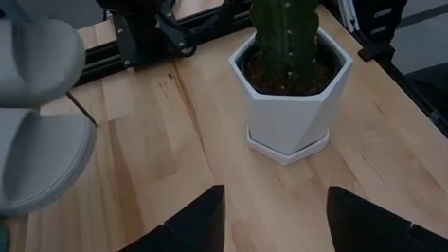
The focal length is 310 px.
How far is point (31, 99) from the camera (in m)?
0.317
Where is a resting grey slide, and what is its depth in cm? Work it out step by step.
Location: (17, 153)
Edges: (16, 214), (19, 109)
Span in the image = √((19 − 16)² + (214 − 109)²) = 105 px
Actual span ≈ 10.0 cm
Depth = focal length × actual span ÷ span in the image = 310 × 10.0 ÷ 105 = 29.5 cm
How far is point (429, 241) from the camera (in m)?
0.066
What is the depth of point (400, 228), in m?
0.072
